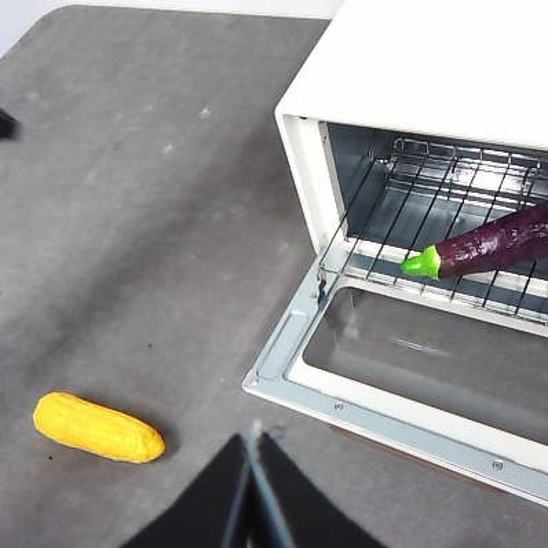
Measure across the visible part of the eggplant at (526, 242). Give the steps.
Physical span: about 3.7 cm
Edges: (516, 212), (532, 261)
Span in the image = sqrt((532 - 516)^2 + (261 - 212)^2) = 52 px
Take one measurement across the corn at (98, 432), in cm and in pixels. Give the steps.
Physical span: about 4.0 cm
Edges: (91, 452), (107, 408)
Span in the image = sqrt((107 - 91)^2 + (452 - 408)^2) = 47 px
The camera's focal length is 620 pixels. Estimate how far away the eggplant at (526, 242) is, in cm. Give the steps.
Distance = focal length * physical span / span in the image = 620 * 3.7 / 52 = 44.1 cm
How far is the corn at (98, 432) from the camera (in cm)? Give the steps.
Distance = focal length * physical span / span in the image = 620 * 4.0 / 47 = 52.8 cm
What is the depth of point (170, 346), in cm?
61.3
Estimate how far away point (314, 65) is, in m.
0.462
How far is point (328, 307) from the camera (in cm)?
56.4
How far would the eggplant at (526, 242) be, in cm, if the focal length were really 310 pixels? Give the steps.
Distance = focal length * physical span / span in the image = 310 * 3.7 / 52 = 22.1 cm
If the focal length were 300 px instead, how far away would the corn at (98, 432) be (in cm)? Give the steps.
Distance = focal length * physical span / span in the image = 300 * 4.0 / 47 = 25.5 cm
